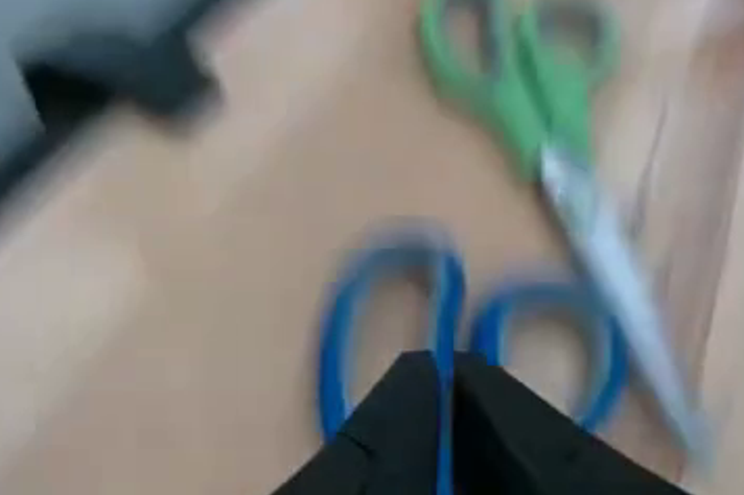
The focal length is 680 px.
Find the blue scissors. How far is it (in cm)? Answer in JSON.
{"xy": [414, 249], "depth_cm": 15.4}
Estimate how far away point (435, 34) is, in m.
0.20
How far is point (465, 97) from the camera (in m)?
0.19
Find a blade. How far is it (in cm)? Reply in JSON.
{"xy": [582, 203], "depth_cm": 16.4}
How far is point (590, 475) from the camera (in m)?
0.07
